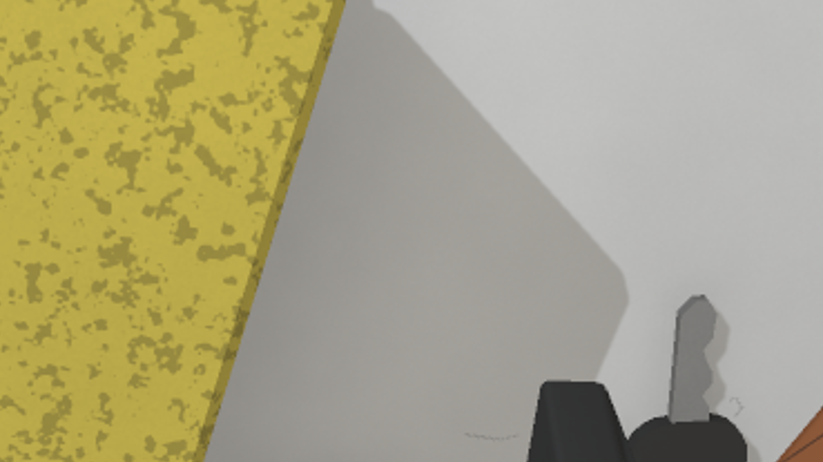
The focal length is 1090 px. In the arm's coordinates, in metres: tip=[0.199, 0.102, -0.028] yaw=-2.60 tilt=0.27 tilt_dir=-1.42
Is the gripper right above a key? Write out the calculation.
Key: at (690, 434)
Spot straight below the gripper: (244, 300)
Offset right in the image ≈ 0.085 m
Offset up in the image ≈ -0.047 m
Image right, in the arm's axes = (cos(yaw), sin(yaw)) = (cos(-2.60), sin(-2.60)) = (-0.857, -0.516)
Image up, in the arm's axes = (-sin(yaw), cos(yaw)) = (0.516, -0.857)
Move = offset right × image right + offset up × image up = 0.085 × (-0.857, -0.516) + (-0.047) × (0.516, -0.857) = (-0.097, -0.004) m
New position = tip + move = (0.199, 0.102) + (-0.097, -0.004) = (0.102, 0.098) m
Distance to move = √((-0.097)² + (-0.004)²) = 0.097 m
Lined up (within 0.02 m)? 0.097 ≥ 0.02, so no
